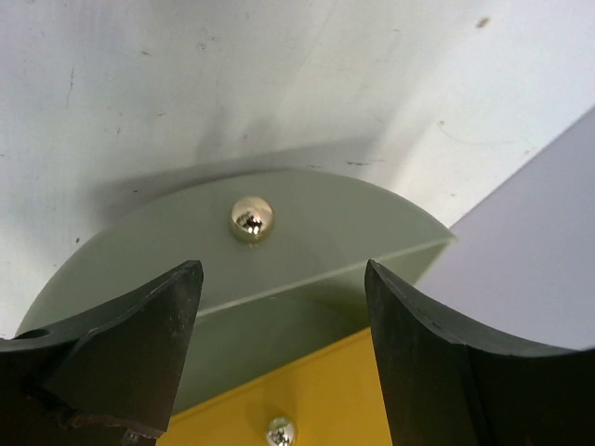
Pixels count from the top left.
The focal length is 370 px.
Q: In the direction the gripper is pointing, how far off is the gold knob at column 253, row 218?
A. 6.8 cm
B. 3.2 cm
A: B
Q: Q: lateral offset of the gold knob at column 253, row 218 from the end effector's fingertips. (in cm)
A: 1.5 cm to the left.
